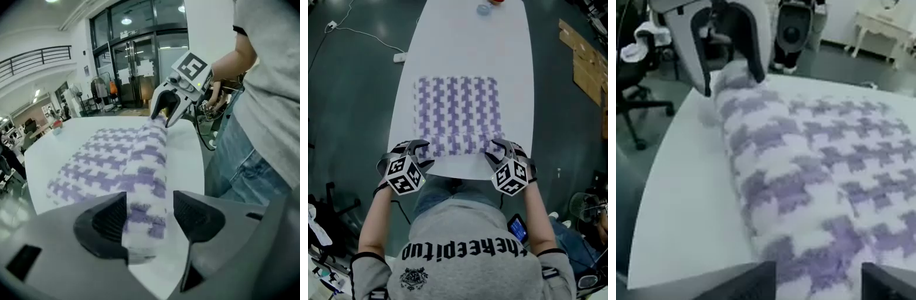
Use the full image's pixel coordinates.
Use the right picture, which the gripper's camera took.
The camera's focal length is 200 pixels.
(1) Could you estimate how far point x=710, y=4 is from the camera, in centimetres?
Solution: 19.9
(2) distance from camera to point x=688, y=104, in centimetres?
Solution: 31.2
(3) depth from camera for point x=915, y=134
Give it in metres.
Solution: 0.293
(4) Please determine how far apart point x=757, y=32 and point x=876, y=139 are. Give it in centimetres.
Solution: 21.6
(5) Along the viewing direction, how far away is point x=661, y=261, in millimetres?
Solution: 150
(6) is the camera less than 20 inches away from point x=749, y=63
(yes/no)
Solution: yes
